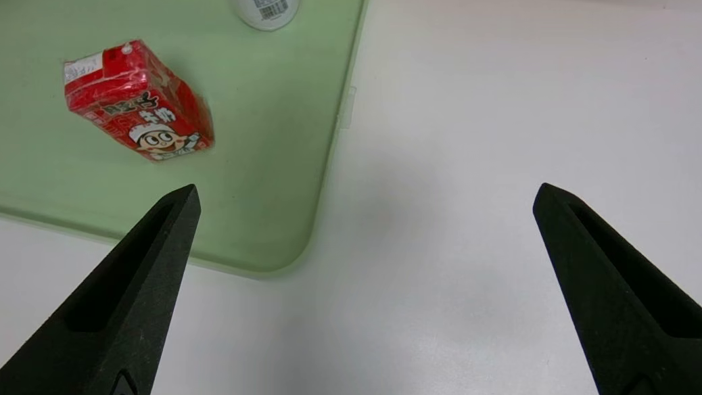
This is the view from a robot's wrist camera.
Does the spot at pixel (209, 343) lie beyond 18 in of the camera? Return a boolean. False
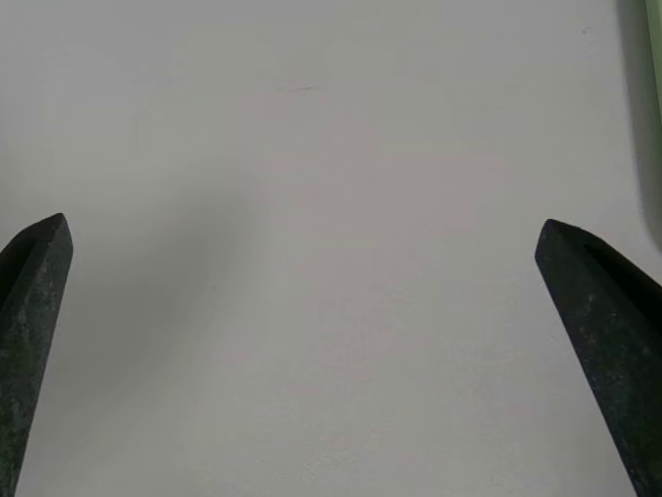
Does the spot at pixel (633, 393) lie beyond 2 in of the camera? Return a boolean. True
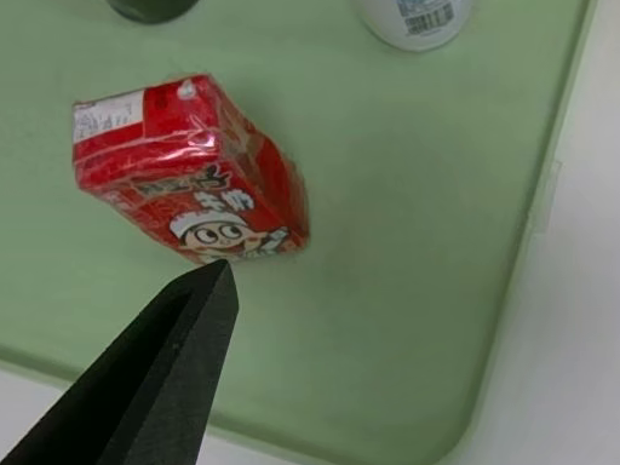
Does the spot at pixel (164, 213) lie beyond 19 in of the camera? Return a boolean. False
